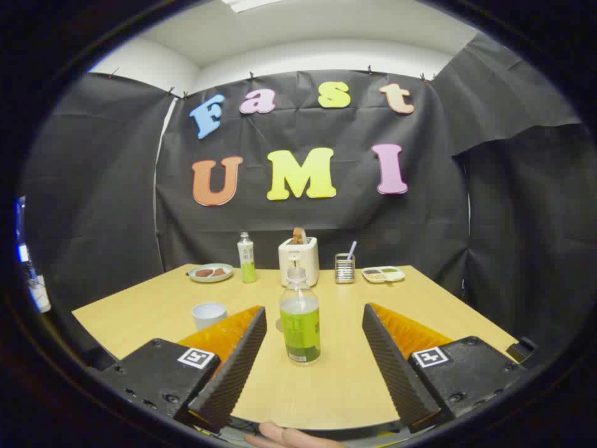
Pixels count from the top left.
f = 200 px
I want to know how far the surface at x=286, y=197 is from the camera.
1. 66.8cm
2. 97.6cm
2
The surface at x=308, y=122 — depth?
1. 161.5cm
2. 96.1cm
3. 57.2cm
2
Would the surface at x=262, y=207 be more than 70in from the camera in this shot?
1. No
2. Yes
1
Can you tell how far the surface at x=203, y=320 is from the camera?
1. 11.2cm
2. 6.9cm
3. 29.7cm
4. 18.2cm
3
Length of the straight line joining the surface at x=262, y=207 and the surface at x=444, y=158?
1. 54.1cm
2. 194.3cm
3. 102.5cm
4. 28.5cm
3
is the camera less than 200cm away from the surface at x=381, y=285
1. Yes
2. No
1
